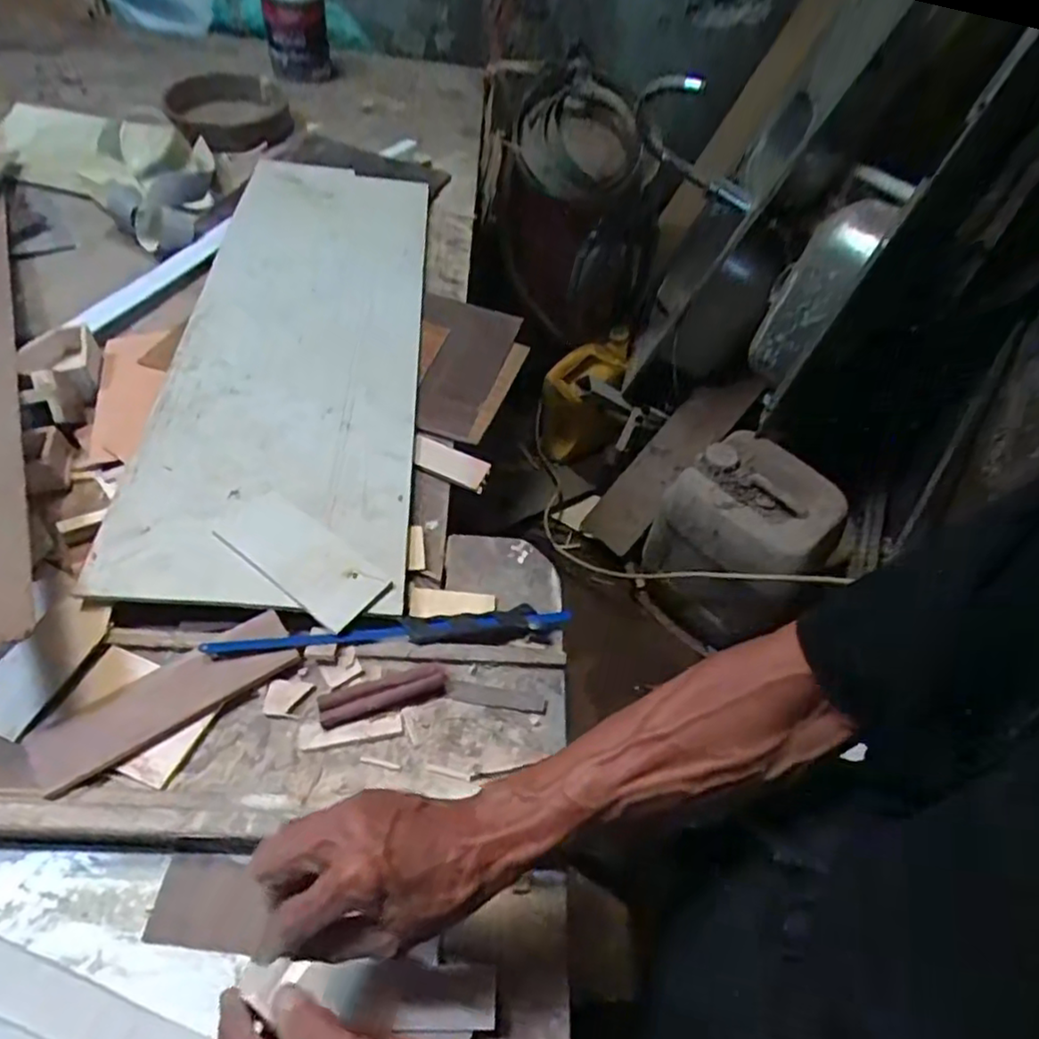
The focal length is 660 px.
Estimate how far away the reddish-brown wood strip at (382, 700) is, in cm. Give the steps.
Edge pixels: (319, 713), (447, 674)
Actual size ≈ 10.6 cm
Size in pixels = √((447 − 319)² + (713 − 674)²) = 134 px
Distance from the camera = focal length × actual size / size in pixels = 660 × 10.6 / 134 = 52.2 cm
